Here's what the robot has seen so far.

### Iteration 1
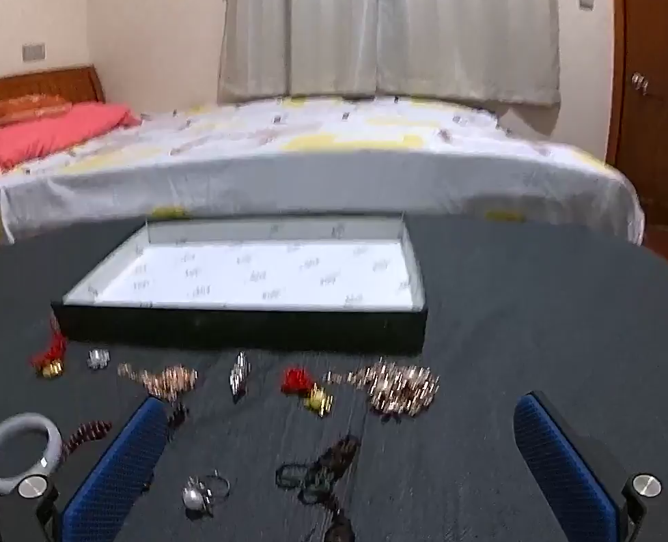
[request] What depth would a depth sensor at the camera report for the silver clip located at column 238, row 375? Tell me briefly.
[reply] Roughly 11.0in.

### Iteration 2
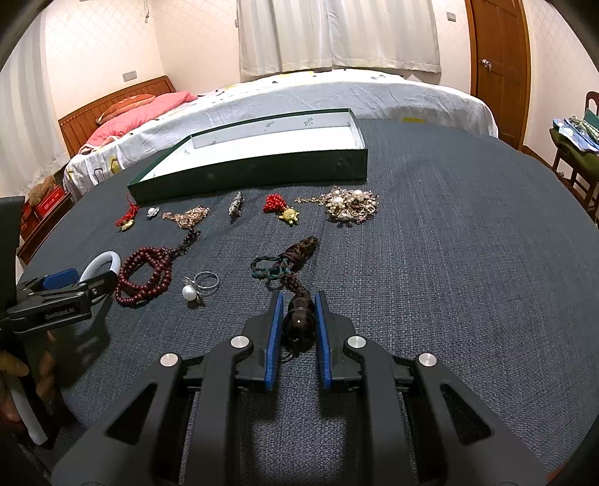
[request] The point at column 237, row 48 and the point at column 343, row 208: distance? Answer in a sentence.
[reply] The distance is about 85.7in.
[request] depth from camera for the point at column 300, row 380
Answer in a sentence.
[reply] Its depth is about 4.0in.

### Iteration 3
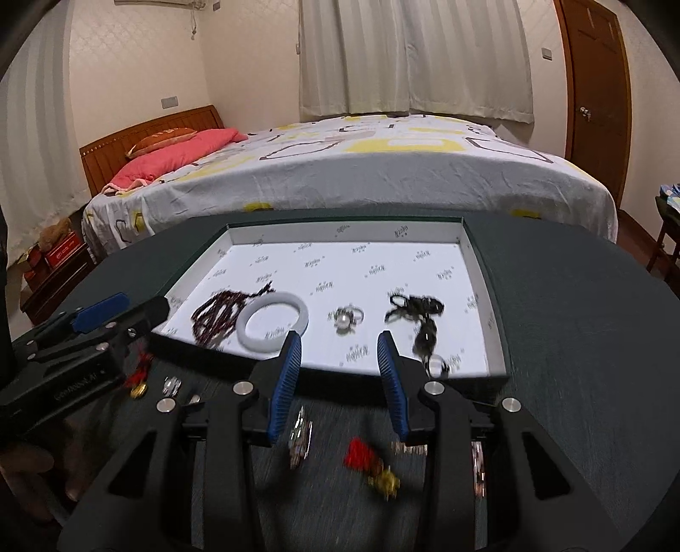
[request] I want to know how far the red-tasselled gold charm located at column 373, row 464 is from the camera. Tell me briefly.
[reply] Maybe 4.8in.

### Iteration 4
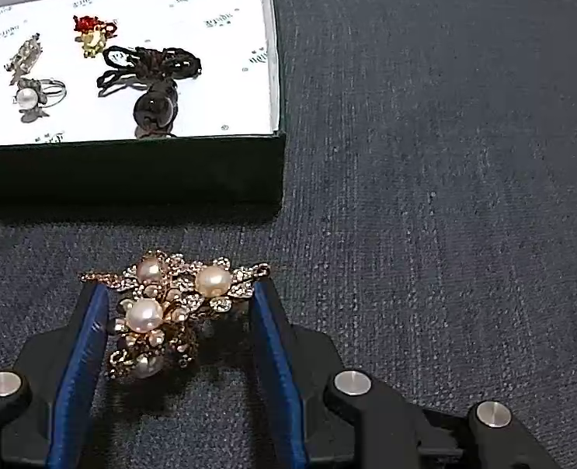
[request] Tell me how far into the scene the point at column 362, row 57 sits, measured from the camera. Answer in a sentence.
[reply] I'd estimate 9.8in.
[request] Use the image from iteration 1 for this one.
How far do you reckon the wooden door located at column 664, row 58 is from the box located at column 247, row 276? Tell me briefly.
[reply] Somewhere around 96.4in.
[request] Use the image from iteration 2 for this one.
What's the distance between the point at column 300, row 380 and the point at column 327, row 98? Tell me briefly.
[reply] Estimated: 23.5in.

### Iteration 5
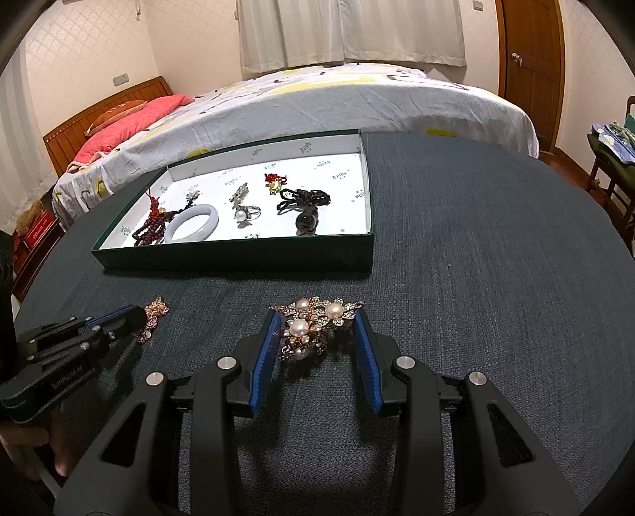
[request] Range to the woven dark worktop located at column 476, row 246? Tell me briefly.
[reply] Roughly 7.0in.
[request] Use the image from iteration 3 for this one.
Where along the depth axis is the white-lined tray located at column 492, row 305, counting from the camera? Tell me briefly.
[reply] Roughly 7.0in from the viewpoint.
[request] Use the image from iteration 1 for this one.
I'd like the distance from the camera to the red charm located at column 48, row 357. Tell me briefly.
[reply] Roughly 11.4in from the viewpoint.
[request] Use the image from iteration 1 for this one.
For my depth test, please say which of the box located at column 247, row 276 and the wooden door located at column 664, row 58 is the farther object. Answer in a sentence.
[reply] That's the wooden door.
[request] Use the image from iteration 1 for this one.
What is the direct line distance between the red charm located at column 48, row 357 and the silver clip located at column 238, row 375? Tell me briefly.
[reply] approx 6.9in
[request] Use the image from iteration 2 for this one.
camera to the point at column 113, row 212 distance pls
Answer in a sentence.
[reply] It's about 11.7in away.
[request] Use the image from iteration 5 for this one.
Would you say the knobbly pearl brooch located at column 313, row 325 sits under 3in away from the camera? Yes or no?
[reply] no
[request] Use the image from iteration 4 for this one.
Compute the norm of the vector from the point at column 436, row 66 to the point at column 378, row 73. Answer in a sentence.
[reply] It's about 1.5in.
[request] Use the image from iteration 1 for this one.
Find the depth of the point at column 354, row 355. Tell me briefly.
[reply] About 12.0in.
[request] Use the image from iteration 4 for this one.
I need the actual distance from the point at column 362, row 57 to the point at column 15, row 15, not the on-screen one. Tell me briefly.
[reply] approx 9.6in
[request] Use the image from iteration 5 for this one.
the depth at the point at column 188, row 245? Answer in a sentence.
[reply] The camera is 6.8in from the point at column 188, row 245.
